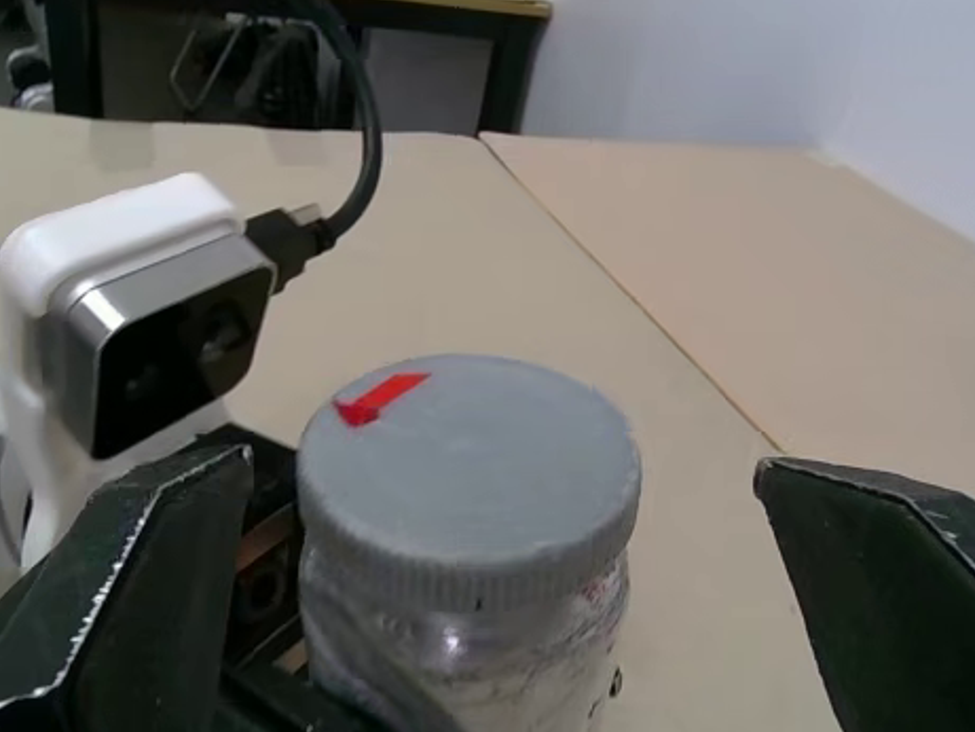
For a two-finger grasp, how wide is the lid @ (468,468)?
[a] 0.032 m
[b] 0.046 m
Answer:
b
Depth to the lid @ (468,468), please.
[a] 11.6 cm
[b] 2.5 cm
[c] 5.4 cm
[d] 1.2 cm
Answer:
a
